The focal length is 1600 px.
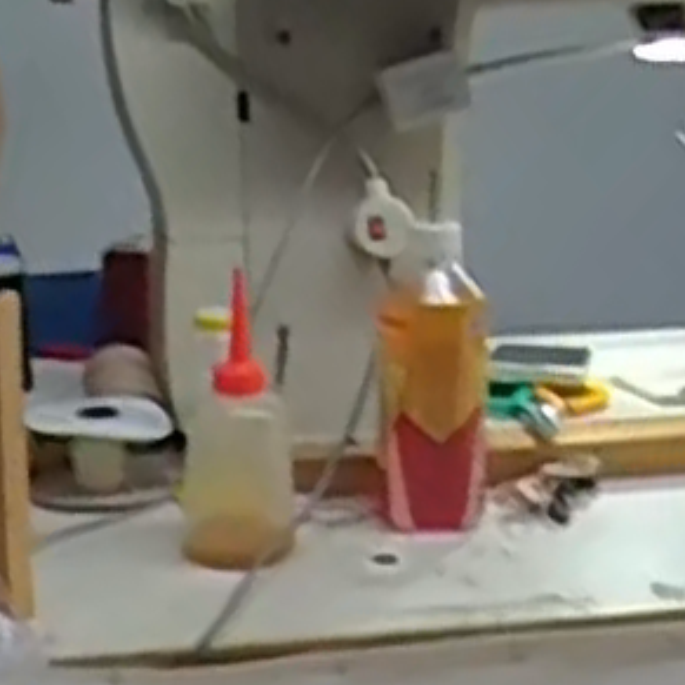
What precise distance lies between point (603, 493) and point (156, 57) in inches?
15.63

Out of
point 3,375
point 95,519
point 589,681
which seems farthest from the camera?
point 95,519

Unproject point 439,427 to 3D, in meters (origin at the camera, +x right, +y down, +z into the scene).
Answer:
(0.057, 0.050, 0.948)

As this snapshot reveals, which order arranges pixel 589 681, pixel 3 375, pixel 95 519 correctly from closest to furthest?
1. pixel 3 375
2. pixel 589 681
3. pixel 95 519

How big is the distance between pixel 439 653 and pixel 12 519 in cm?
23.7

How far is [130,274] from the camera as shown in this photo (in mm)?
1217

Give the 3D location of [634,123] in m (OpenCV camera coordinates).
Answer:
(0.230, -0.173, 1.278)

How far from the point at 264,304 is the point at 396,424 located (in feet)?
0.454

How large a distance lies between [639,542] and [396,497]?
0.148 metres

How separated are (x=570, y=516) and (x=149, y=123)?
369 mm

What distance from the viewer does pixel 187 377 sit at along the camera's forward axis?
103.9cm

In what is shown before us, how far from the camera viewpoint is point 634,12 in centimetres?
113.4

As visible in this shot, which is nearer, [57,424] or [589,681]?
[589,681]

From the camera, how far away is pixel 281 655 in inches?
32.56

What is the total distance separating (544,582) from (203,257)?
31.3 cm

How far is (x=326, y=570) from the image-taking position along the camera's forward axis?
916mm

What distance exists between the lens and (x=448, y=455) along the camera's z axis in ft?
3.123

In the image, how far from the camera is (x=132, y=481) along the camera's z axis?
1037 mm

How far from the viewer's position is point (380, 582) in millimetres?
902

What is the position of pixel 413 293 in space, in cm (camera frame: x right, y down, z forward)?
(4.1, -2.9, 94.3)

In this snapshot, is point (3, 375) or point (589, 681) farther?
point (589, 681)

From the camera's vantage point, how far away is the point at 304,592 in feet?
2.923

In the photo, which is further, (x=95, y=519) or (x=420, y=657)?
(x=95, y=519)
